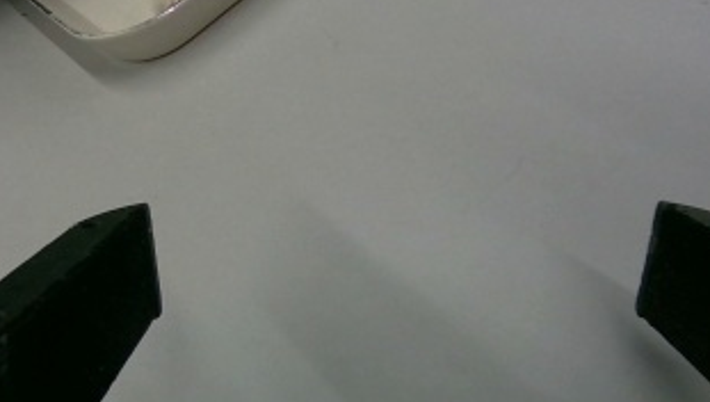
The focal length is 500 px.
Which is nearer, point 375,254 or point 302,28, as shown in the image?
point 375,254

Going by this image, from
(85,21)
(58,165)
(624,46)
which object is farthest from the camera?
(85,21)

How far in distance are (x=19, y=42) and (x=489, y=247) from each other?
222mm

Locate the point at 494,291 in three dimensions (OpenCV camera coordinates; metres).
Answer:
(0.031, 0.020, 0.113)

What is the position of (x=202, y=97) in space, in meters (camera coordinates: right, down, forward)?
(-0.053, -0.036, 0.170)

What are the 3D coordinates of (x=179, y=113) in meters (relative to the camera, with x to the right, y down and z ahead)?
(-0.060, -0.030, 0.168)

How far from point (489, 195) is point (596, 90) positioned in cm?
4.5

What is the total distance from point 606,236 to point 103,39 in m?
0.169

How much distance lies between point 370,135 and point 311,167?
0.020 meters

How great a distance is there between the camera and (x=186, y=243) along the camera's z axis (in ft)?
0.454

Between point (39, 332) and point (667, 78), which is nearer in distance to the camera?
point (39, 332)

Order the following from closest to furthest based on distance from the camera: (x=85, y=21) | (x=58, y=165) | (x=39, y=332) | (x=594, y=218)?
1. (x=39, y=332)
2. (x=594, y=218)
3. (x=58, y=165)
4. (x=85, y=21)

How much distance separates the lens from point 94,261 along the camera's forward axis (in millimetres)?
72

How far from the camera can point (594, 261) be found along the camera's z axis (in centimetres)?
11.1

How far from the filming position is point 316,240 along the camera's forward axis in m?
0.130

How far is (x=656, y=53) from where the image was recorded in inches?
5.42

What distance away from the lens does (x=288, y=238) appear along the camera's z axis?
13.2 centimetres

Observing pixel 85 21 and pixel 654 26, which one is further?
pixel 85 21

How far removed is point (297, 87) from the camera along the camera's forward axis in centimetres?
16.2

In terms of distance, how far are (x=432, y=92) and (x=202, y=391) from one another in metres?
0.102

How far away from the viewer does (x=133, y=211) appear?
0.272ft

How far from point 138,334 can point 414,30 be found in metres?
0.127

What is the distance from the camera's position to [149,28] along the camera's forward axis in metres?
0.170
